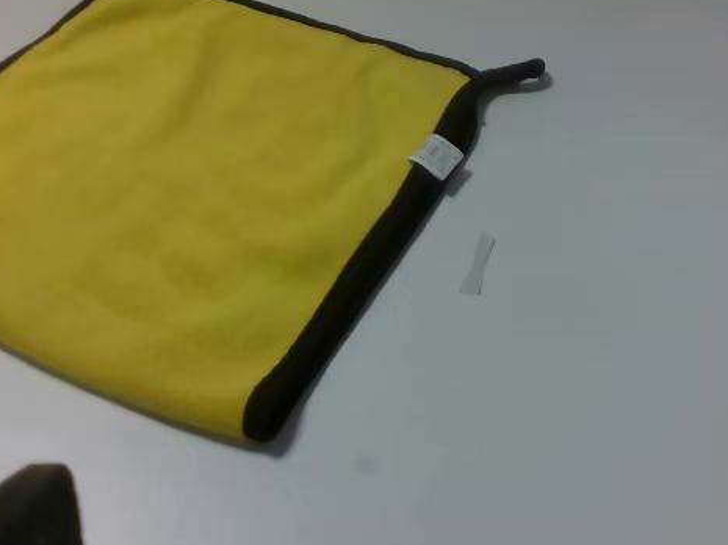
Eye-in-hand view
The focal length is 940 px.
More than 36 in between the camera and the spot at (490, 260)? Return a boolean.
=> False
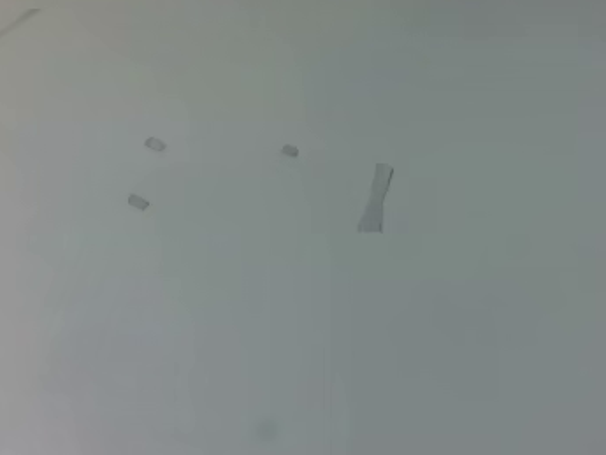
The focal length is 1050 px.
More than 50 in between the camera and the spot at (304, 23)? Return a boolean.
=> False
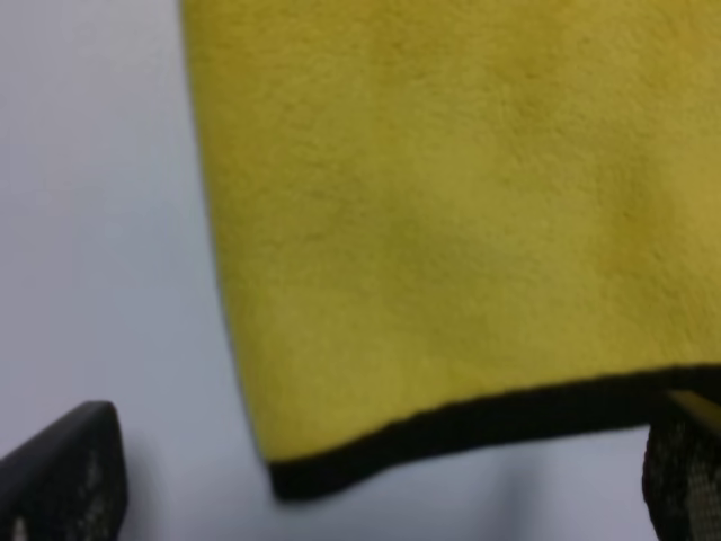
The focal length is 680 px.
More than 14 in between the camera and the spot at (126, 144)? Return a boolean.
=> False
